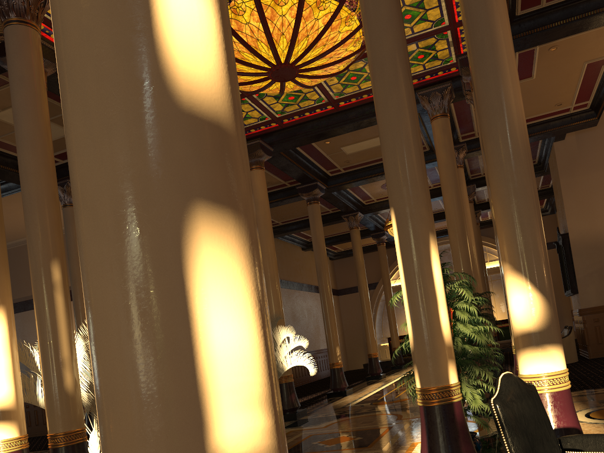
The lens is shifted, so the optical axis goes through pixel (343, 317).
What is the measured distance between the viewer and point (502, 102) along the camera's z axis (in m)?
3.97

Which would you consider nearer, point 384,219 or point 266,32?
point 266,32

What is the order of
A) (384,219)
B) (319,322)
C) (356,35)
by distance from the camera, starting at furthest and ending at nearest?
1. (319,322)
2. (384,219)
3. (356,35)

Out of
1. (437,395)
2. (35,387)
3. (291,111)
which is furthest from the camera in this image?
(291,111)

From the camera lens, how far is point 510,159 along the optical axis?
13.0 feet

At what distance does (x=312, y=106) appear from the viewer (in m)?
10.3

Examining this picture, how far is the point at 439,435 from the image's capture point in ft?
13.4

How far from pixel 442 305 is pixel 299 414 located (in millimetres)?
6945

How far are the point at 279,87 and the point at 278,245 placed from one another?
41.4 ft

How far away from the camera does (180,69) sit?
92 centimetres

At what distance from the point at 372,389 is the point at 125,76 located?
1379cm

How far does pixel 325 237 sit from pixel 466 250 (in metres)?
13.7

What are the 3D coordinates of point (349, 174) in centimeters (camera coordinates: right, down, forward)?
(14, -408, 1456)

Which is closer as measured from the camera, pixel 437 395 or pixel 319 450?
pixel 437 395

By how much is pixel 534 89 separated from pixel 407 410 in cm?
745

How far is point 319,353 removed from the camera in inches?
921

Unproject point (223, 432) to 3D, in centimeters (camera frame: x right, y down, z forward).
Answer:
(-20, 20, 89)

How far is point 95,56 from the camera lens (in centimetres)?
90

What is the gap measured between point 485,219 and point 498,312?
4.50 m

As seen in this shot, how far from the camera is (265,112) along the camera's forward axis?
398 inches

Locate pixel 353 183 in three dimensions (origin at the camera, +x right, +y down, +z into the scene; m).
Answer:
(0.25, -3.85, 14.65)

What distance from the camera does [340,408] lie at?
11.2 m

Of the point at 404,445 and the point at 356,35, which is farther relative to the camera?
the point at 356,35
